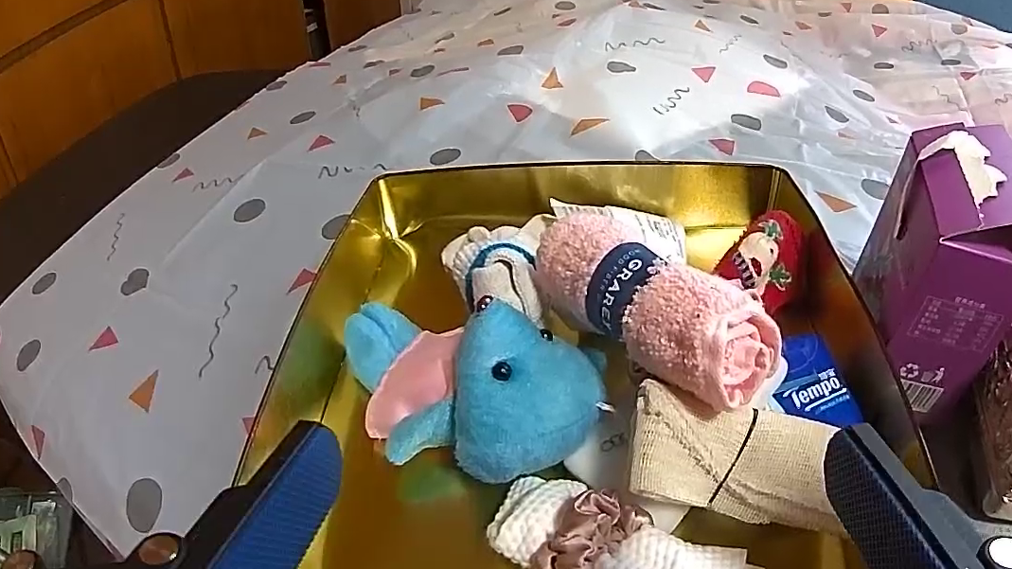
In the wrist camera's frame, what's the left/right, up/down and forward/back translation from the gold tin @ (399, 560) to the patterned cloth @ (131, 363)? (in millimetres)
Left by 220 mm, up by 58 mm and forward by 81 mm.
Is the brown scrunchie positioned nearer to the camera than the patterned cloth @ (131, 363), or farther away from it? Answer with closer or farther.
Closer.
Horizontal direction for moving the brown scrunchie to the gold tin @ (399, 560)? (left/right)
Left.
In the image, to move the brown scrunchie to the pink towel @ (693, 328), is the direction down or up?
Up.
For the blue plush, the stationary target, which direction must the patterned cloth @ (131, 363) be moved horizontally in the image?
Right.
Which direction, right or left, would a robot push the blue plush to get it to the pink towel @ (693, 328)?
Right.
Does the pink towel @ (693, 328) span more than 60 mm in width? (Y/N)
N.
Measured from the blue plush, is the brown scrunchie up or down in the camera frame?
Down.
